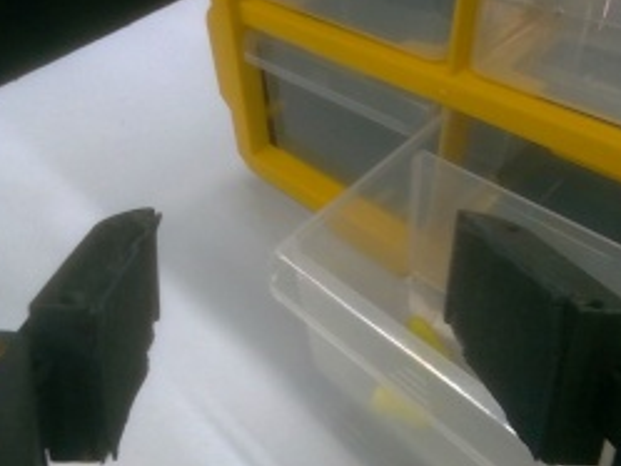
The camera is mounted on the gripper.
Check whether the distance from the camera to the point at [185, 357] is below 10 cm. no
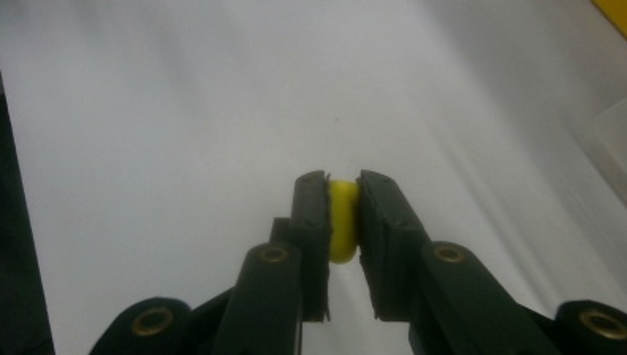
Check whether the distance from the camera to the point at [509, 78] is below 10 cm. no
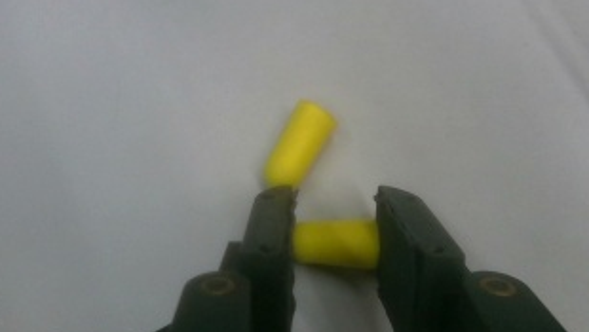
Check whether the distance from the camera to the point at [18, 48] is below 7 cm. no
